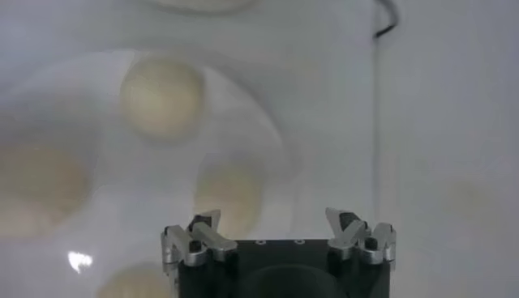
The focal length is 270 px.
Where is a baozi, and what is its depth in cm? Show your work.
Pixel: (163, 97)
Edge pixels: (147, 135), (175, 61)
Size in the image = sqrt((175 - 147)^2 + (135 - 61)^2) = 79 px
Real size ≈ 9.6 cm
Depth = focal length * real size / size in the image = 270 * 9.6 / 79 = 32.8 cm
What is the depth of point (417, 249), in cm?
35.2
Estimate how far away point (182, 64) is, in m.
0.326
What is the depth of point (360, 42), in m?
0.447
